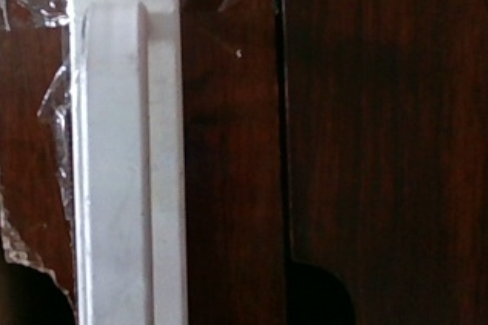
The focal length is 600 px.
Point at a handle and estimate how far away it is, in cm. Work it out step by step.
Location: (122, 241)
Edge pixels: (76, 226), (184, 223)
Size in the image = √((184 - 76)² + (226 - 223)²) = 108 px
Physical size ≈ 2.8 cm
Depth = focal length × physical size / size in the image = 600 × 2.8 / 108 = 15.6 cm
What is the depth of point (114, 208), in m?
0.15
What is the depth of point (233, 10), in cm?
16.9
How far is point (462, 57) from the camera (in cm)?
17.0
